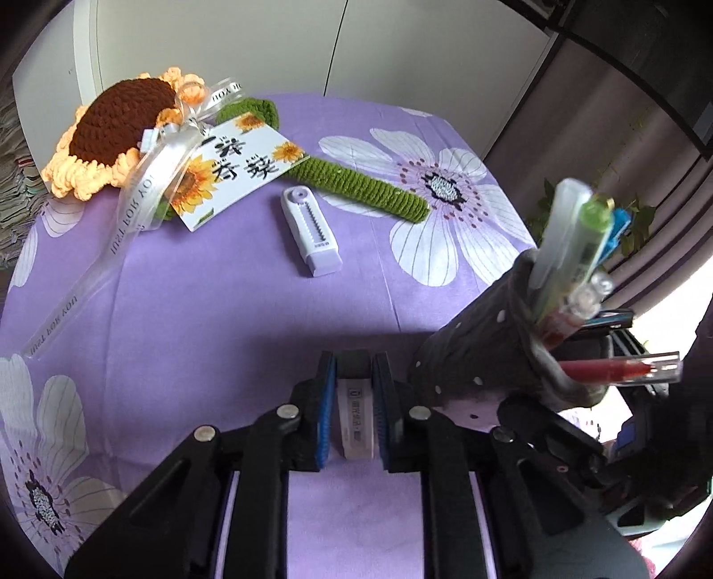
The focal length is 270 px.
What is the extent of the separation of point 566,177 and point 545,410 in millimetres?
760

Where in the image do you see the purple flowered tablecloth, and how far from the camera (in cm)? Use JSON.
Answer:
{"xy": [201, 312], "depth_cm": 14.9}

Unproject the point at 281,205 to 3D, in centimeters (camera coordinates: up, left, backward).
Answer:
(6.6, 5.8, -19.7)

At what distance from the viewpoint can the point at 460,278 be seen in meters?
0.21

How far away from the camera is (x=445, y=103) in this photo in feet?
1.84

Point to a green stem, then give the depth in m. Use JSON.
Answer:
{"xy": [366, 187], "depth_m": 0.208}

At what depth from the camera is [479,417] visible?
10.9 cm

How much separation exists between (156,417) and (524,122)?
991mm

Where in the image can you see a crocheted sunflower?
[120,129]

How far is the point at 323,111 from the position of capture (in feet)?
0.99

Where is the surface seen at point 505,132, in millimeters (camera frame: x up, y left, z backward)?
(515, -478, -681)

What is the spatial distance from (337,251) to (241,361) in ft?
0.31

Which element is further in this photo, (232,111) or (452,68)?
(452,68)

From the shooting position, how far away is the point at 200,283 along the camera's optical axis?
0.515 feet

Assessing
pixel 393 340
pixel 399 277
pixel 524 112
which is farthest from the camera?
pixel 524 112

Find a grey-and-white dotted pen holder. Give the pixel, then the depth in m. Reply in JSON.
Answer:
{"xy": [481, 356], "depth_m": 0.097}

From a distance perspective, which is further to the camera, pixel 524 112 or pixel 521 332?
pixel 524 112

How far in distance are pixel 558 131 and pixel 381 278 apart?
0.76 metres

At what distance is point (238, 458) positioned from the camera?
64 mm

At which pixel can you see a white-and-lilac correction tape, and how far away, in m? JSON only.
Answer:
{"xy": [310, 232], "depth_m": 0.181}

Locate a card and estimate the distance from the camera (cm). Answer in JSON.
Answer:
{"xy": [232, 169], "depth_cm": 17.5}

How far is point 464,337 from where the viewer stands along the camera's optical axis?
0.11 m

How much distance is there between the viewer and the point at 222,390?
13.0cm
